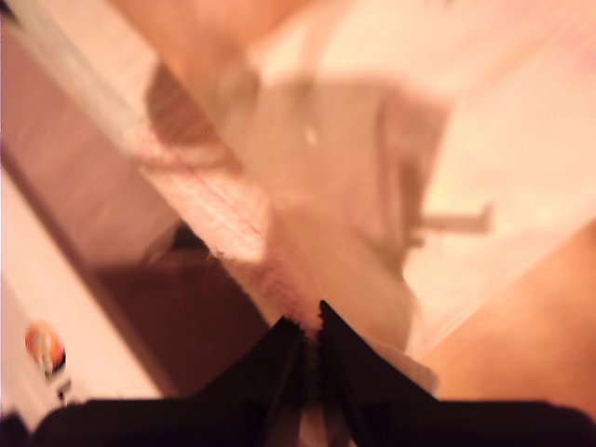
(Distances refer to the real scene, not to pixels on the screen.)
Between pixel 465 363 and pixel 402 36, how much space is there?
230 millimetres

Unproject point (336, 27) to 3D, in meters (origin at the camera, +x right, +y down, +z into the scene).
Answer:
(0.024, -0.142, 0.307)

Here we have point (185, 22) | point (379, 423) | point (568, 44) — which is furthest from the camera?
point (185, 22)

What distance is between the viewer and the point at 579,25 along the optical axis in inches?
10.52

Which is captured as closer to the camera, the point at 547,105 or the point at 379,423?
the point at 379,423

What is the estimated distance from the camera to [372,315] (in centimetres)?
30.3

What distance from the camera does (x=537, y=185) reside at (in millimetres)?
276

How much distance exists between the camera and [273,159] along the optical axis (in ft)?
1.07

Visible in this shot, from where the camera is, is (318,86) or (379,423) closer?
(379,423)

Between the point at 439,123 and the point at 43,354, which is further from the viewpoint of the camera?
the point at 43,354

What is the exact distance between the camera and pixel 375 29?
0.30 m

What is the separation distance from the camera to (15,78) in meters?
0.37

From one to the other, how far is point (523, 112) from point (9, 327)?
1.505 feet

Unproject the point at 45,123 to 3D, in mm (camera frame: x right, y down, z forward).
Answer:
(-224, -87, 370)

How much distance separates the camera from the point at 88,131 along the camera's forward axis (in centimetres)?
35.8

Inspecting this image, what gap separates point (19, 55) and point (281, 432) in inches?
16.52

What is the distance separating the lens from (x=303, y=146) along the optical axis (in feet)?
1.05

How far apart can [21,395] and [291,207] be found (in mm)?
312

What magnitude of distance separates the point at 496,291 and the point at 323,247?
0.12 meters

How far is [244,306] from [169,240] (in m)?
0.08

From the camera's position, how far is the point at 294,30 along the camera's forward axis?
1.044 ft

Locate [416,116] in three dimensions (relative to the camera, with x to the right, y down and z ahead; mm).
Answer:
(79, -75, 297)

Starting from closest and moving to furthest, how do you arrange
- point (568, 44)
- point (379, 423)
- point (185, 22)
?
point (379, 423)
point (568, 44)
point (185, 22)
